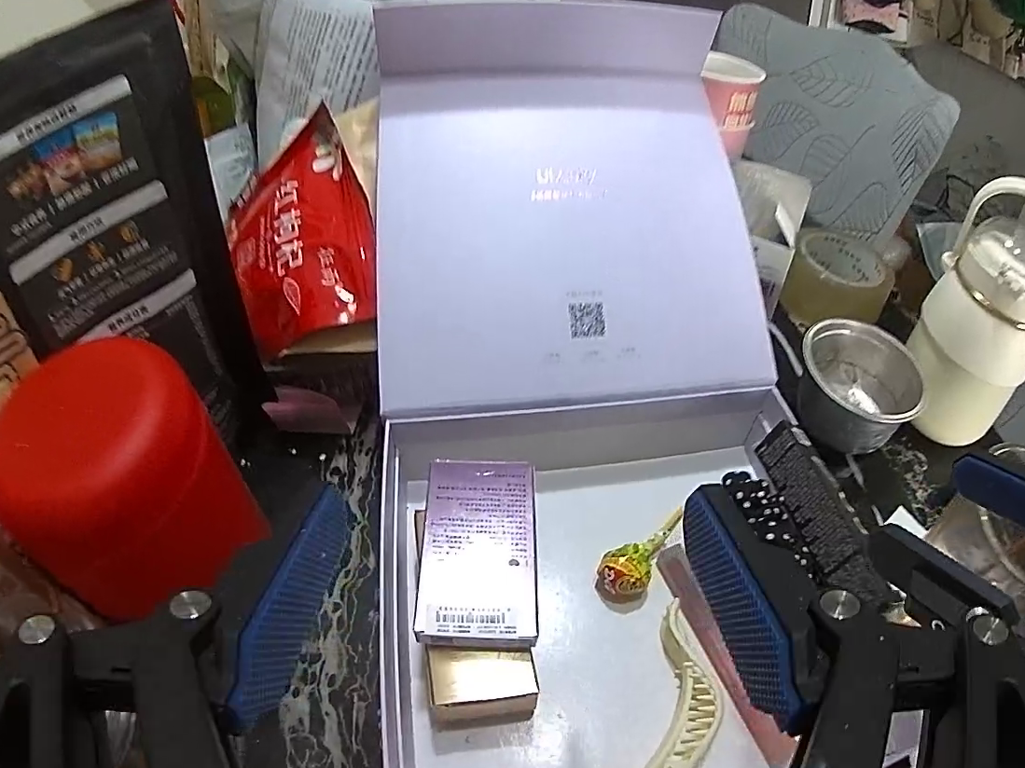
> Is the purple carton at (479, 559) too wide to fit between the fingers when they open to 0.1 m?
Nope.
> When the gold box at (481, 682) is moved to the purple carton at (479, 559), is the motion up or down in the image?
Up.
